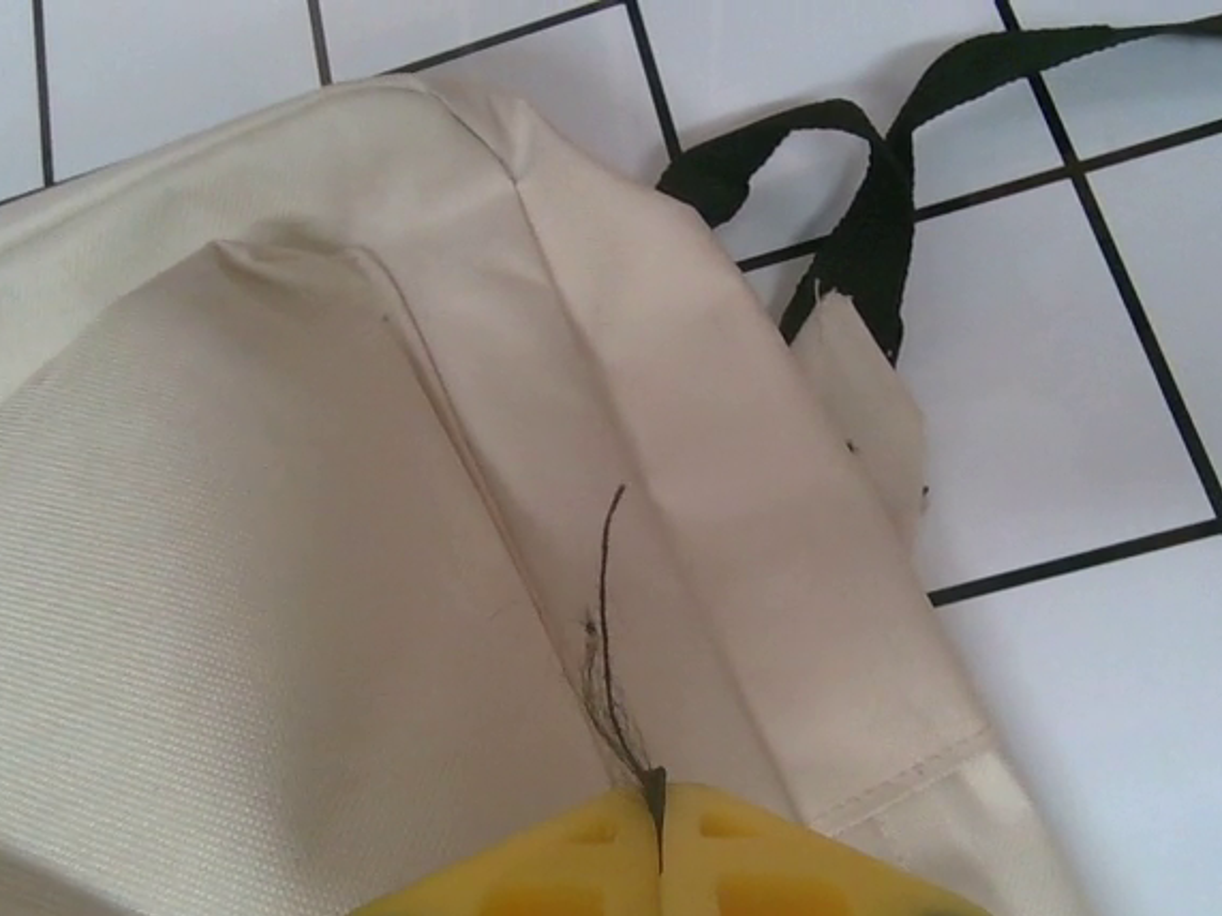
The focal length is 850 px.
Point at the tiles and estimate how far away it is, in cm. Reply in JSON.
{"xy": [1118, 384], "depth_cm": 20.9}
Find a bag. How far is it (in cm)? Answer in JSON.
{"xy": [283, 533], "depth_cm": 17.4}
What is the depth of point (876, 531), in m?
0.202
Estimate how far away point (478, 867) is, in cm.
7.2
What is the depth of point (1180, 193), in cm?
21.7
